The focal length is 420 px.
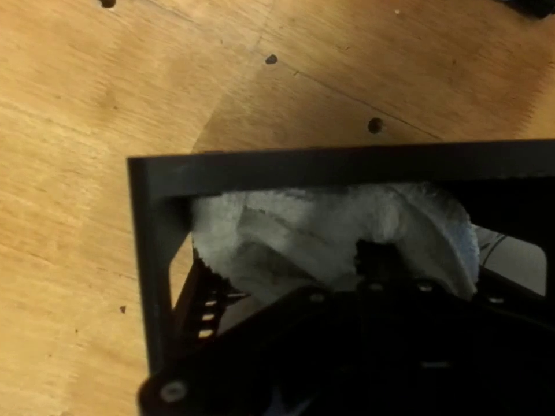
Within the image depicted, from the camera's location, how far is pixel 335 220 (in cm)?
16.5

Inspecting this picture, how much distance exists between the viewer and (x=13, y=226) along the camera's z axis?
236 millimetres

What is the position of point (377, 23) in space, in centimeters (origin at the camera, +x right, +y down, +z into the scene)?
(5.7, -10.4, 23.8)

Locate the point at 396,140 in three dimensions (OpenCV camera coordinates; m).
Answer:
(0.070, -0.040, 0.247)

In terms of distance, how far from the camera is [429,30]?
0.24 metres

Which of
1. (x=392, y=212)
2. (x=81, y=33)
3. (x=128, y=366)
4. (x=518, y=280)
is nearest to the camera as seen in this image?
(x=392, y=212)

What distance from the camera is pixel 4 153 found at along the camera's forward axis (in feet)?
0.76

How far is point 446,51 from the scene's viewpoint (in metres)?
0.24

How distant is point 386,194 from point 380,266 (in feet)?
0.11

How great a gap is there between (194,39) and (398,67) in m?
0.12

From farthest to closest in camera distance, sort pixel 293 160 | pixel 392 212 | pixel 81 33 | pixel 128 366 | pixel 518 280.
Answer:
pixel 128 366, pixel 81 33, pixel 518 280, pixel 392 212, pixel 293 160

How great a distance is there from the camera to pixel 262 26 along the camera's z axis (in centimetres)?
23.4

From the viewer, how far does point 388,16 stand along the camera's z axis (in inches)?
9.36

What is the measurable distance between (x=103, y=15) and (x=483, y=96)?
0.22 meters

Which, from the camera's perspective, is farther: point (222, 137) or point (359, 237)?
point (222, 137)

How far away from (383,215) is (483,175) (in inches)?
1.95

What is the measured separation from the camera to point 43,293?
0.790 ft

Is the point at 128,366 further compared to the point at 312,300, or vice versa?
the point at 128,366

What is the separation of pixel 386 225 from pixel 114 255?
15.6 cm

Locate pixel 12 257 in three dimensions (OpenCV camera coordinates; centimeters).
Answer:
(-14.3, 2.7, 23.7)

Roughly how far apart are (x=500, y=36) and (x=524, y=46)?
16mm

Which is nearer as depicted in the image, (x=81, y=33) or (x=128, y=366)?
(x=81, y=33)

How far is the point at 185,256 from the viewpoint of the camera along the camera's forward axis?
0.801 feet
